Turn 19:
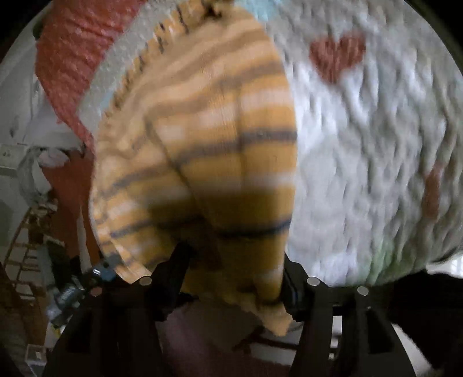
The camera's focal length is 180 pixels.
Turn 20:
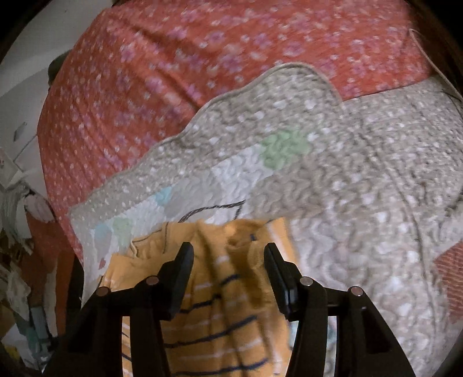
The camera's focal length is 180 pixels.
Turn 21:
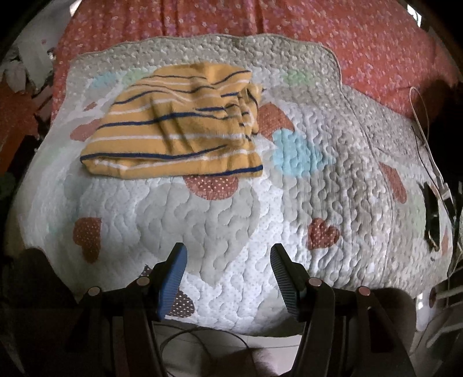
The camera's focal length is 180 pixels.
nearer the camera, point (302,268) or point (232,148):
Point (302,268).
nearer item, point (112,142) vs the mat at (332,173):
Point (112,142).
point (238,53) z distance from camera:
0.34 meters.
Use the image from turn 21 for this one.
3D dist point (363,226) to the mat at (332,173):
0.09 meters.
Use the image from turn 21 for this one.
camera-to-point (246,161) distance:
0.19 meters.
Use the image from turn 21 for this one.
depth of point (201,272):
0.16 meters.
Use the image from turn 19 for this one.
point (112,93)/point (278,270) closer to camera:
Point (278,270).
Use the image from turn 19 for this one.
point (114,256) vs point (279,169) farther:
Point (114,256).
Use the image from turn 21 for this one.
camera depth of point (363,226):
0.18 meters.
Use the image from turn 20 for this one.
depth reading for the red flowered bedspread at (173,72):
0.24 meters.
